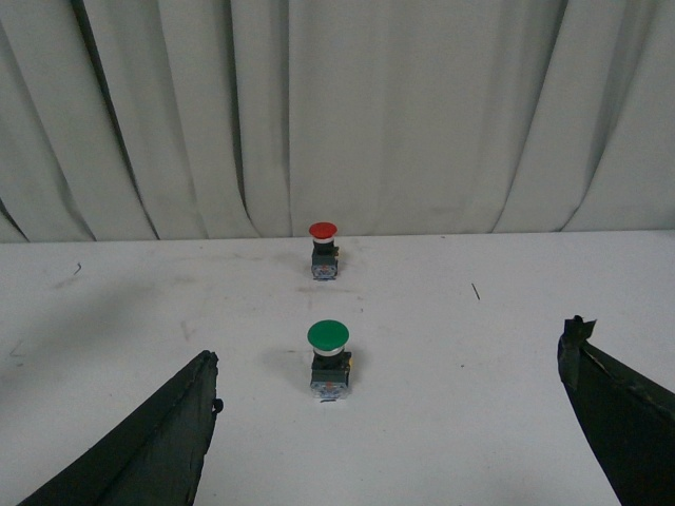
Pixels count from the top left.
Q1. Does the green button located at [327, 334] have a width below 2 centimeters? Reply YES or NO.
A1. NO

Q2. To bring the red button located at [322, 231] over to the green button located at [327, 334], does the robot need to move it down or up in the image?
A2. down

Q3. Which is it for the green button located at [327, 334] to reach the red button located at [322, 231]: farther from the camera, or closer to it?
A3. farther

